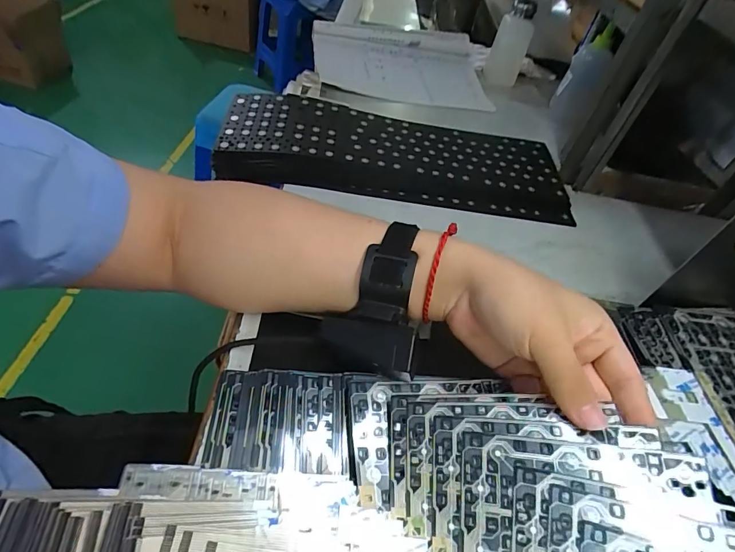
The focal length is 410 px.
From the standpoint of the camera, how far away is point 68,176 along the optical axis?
0.786 ft

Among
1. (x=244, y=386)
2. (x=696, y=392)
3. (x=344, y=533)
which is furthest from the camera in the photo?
(x=696, y=392)

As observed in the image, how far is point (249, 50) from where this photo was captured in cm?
214.0

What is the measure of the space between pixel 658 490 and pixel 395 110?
0.571 metres

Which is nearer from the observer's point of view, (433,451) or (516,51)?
(433,451)

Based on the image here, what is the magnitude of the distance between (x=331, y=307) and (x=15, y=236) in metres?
0.188

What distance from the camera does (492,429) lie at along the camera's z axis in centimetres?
24.3

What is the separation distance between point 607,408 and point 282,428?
0.195 m

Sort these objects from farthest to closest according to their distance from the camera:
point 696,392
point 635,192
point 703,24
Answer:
1. point 635,192
2. point 703,24
3. point 696,392

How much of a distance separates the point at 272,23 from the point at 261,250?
6.358 feet

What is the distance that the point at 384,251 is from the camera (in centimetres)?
28.6

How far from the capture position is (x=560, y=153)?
0.617m

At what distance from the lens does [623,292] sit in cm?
46.5

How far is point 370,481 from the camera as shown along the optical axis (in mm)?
235

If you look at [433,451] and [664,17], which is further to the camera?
[664,17]

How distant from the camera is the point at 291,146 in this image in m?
0.468

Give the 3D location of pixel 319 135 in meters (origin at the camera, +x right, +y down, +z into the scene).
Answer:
(-0.057, -0.167, 0.490)

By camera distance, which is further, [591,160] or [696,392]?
[591,160]

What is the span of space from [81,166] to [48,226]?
44 millimetres

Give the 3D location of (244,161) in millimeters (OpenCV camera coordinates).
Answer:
(-136, -126, 454)

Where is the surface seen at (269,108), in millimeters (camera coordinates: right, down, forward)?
(-119, -204, 502)

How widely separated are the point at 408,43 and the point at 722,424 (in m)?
0.737

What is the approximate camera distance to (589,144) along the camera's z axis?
580mm
